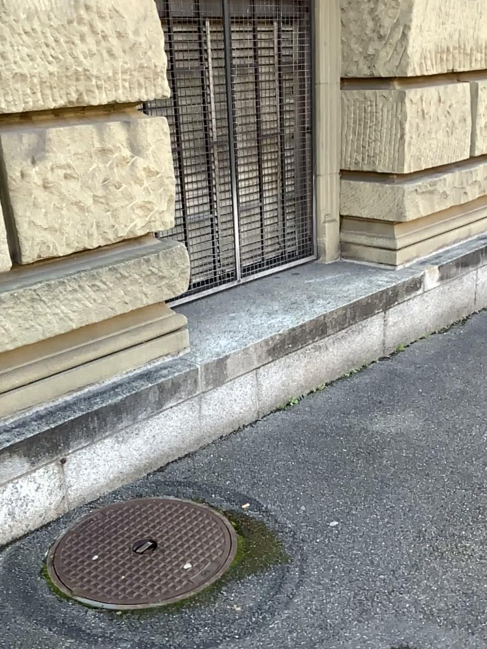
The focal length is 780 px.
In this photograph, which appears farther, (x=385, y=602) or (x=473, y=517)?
(x=473, y=517)

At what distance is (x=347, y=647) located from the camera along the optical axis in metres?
2.22

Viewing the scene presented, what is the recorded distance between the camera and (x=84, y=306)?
292 cm

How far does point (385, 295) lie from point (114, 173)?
1.87 m

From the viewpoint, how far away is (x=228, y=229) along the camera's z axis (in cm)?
437

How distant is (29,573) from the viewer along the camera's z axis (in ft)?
8.46

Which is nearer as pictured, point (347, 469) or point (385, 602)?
point (385, 602)

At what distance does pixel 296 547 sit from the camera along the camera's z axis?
2696 mm

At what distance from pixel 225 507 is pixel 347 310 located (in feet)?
4.98

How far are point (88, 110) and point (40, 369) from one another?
0.96 meters

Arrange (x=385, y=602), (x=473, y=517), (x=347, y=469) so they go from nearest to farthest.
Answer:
(x=385, y=602), (x=473, y=517), (x=347, y=469)

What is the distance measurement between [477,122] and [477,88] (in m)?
0.20

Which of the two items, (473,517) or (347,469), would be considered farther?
(347,469)

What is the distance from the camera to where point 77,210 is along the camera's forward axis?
2.90 metres

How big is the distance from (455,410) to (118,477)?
5.36 feet

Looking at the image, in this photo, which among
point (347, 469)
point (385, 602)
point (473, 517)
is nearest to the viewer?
point (385, 602)

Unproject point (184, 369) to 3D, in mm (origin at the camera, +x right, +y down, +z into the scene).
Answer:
(-246, 191, 3277)

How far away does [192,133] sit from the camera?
13.2 feet

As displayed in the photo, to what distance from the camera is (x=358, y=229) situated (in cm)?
464

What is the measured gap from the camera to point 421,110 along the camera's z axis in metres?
4.53

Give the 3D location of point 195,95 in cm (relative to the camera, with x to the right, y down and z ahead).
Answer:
(-24, -115, 399)

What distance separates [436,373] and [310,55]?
194cm

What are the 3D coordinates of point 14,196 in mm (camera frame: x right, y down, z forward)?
(-774, -434, 2676)
